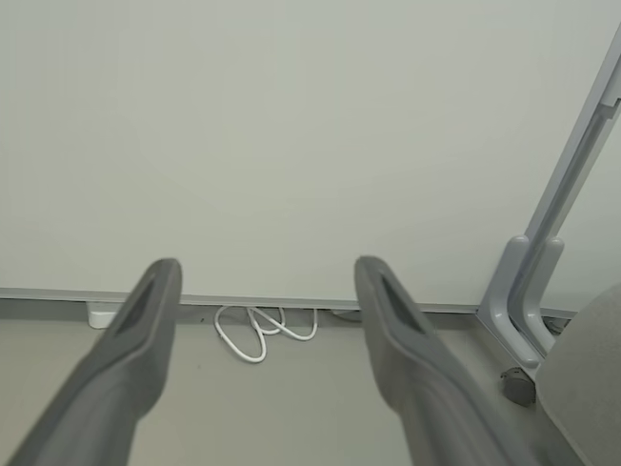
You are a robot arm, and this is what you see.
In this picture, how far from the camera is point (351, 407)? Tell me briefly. The depth is 76 centimeters.
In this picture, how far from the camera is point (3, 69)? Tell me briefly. The depth is 57 centimeters.
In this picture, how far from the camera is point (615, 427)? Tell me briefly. The depth is 56 centimeters.
